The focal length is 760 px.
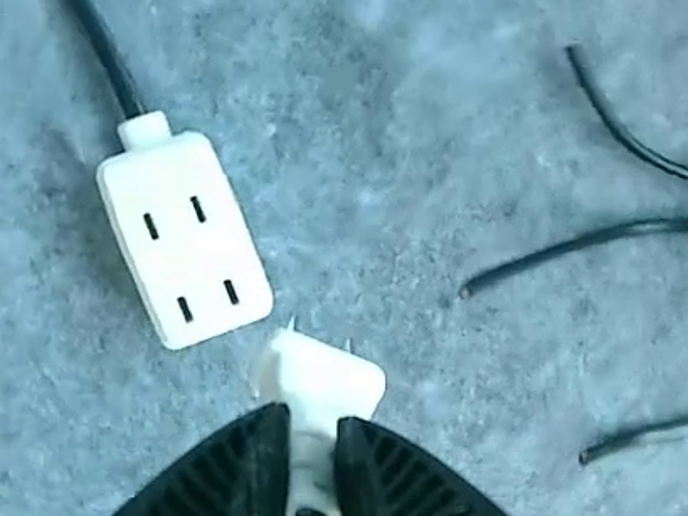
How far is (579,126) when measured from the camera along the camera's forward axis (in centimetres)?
21.0

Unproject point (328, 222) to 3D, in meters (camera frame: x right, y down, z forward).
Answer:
(-0.004, -0.010, 0.205)

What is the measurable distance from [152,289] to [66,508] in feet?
0.241

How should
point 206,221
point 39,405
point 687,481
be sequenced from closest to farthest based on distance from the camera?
point 206,221 → point 39,405 → point 687,481

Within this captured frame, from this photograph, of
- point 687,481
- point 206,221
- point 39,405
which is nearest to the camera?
point 206,221

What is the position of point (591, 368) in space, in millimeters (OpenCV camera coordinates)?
(73, 33, 222)

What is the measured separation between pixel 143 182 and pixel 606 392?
14.5 centimetres

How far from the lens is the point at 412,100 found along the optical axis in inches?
7.98

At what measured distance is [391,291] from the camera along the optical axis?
0.690 ft

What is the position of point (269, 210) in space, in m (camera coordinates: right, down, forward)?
(-0.020, -0.013, 0.203)

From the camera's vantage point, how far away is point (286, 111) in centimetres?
20.0

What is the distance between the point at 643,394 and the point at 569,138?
8.1 cm

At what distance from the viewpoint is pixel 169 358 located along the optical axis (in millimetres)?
207

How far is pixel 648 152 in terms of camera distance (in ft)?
0.682

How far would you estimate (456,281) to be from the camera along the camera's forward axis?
0.212 metres

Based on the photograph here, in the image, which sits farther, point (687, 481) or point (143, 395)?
point (687, 481)

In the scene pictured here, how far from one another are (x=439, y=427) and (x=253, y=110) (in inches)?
4.09

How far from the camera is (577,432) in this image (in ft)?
0.737

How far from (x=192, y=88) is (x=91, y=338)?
7.1 cm

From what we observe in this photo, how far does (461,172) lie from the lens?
20.7 centimetres

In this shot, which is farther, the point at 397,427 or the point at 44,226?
the point at 397,427

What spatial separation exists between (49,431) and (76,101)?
8.7 cm
